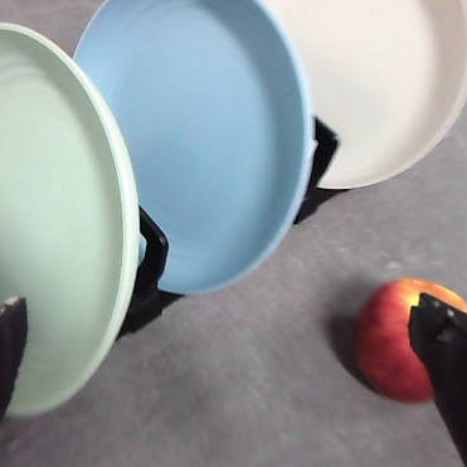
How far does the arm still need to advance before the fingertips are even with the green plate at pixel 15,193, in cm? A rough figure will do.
18 centimetres in the pointing direction.
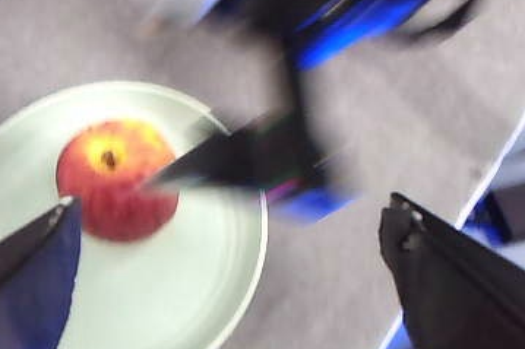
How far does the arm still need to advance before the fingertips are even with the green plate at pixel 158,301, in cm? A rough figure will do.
21 centimetres in the pointing direction.
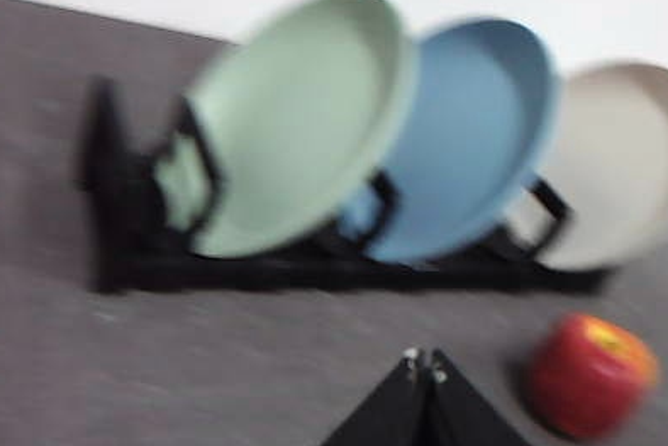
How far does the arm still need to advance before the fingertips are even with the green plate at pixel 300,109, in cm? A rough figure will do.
39 centimetres in the pointing direction.
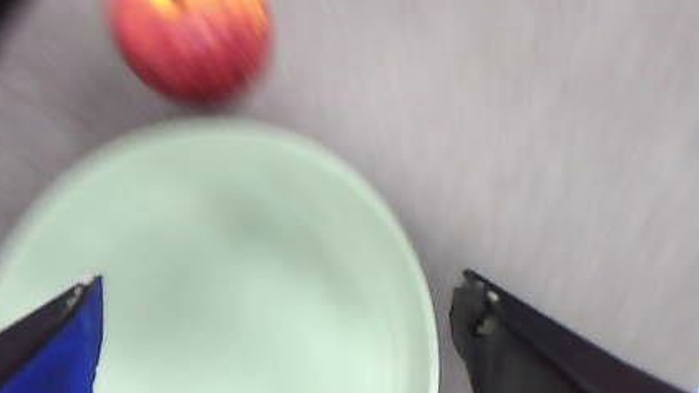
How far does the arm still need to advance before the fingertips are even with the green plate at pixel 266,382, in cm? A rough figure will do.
15 centimetres in the pointing direction.
